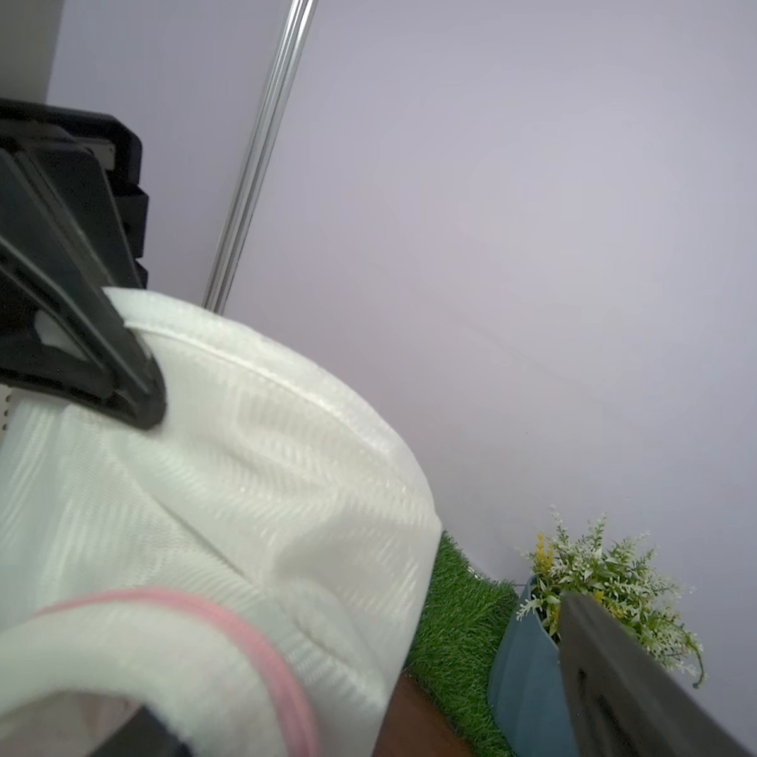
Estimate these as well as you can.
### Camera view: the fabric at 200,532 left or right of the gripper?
left

